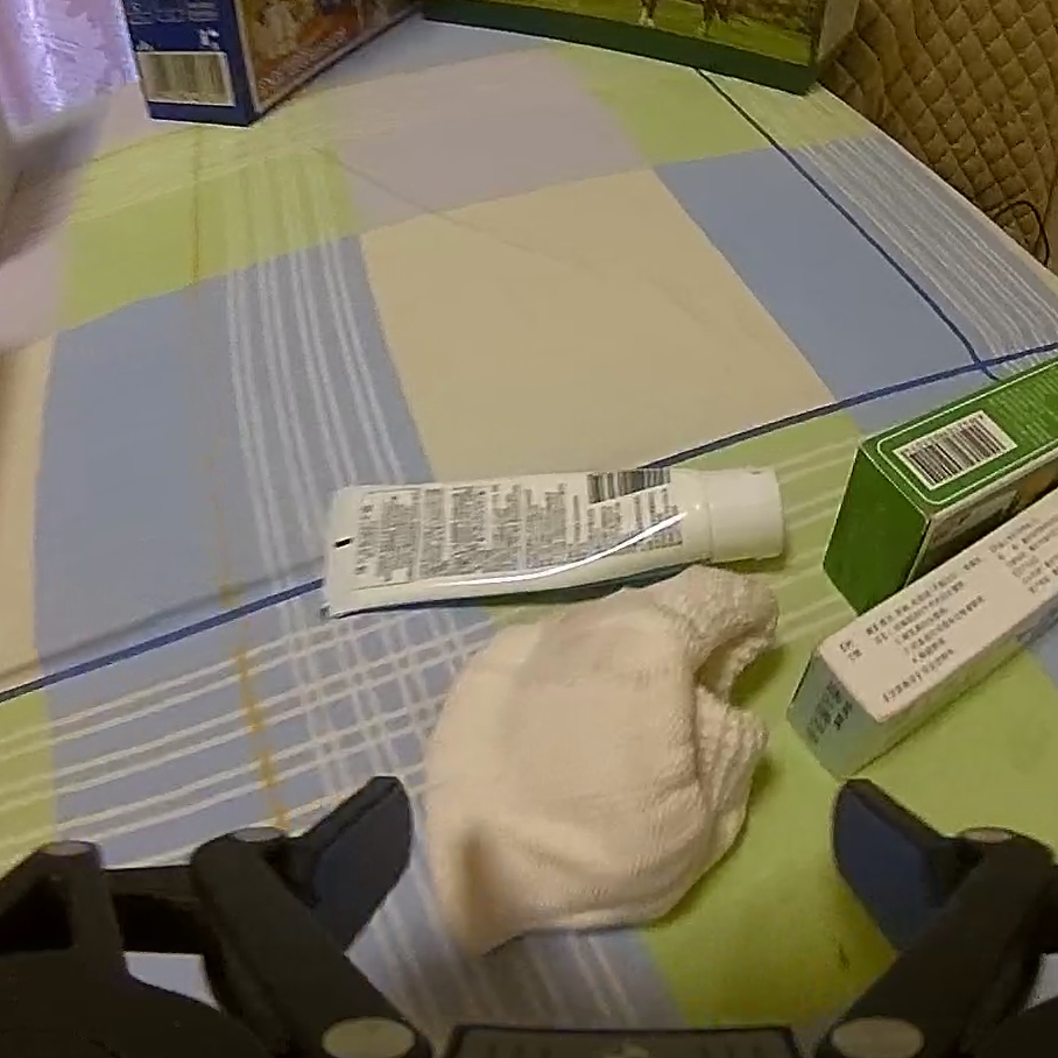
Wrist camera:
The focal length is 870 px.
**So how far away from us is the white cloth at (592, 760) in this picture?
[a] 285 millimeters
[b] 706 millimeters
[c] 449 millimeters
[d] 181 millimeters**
d

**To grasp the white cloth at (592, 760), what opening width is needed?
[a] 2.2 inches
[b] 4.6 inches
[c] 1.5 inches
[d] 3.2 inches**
d

